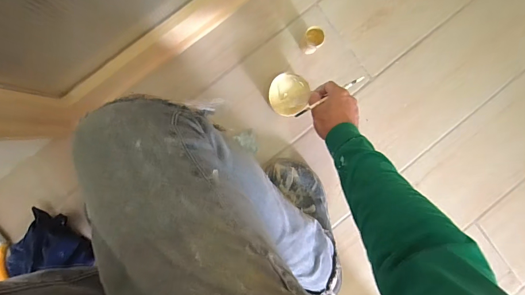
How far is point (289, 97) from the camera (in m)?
0.66
